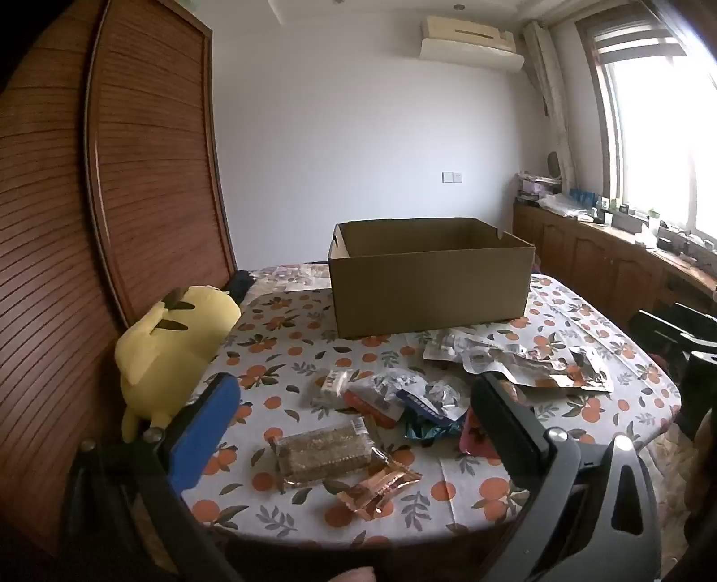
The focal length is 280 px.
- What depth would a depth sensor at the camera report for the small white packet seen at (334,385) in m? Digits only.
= 0.292
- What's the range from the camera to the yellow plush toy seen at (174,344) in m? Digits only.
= 0.512
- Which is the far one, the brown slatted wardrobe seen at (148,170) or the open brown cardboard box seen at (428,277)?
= brown slatted wardrobe
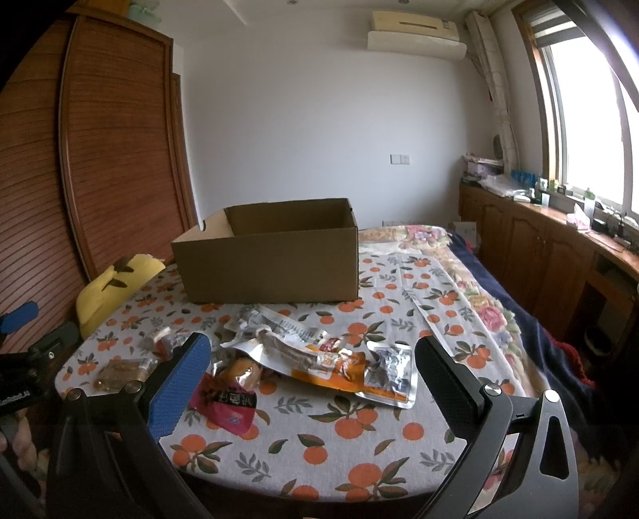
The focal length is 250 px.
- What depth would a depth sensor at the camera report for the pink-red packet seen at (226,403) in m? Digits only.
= 0.212
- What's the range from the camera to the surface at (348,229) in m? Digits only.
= 0.337
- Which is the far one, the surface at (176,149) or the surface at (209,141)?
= surface at (209,141)
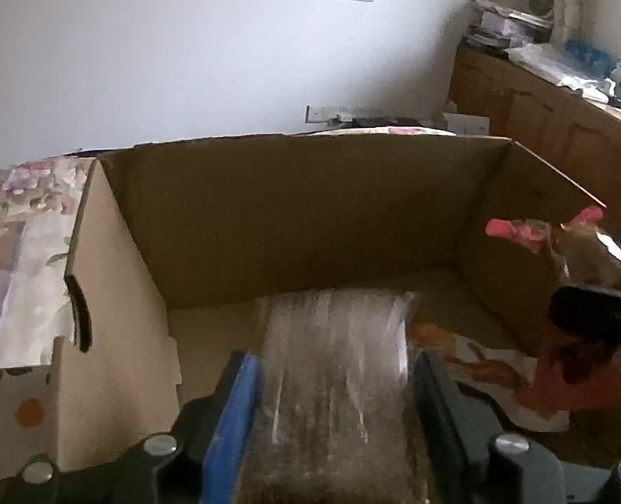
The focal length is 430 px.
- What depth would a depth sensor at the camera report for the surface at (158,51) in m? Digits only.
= 1.569
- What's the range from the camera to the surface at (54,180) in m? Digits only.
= 0.899
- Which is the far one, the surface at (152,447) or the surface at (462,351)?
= surface at (462,351)
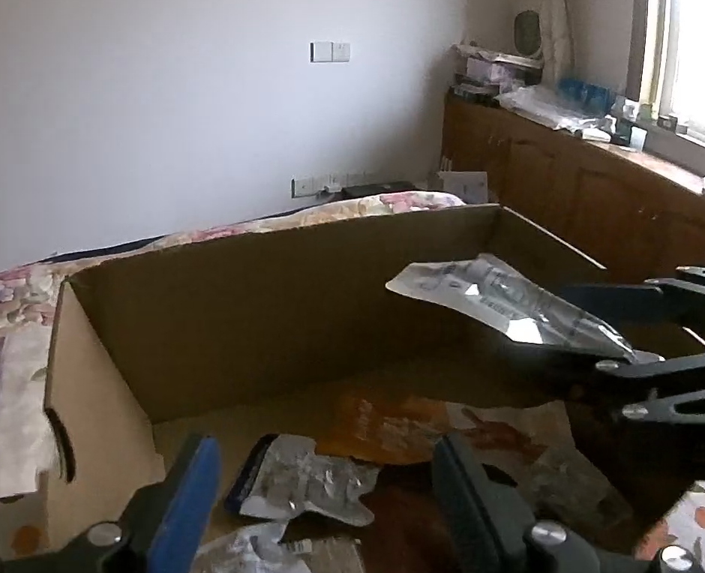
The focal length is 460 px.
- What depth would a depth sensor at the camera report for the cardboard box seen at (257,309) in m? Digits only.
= 0.285
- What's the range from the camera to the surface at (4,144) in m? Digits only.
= 1.334
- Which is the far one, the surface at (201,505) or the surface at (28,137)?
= surface at (28,137)
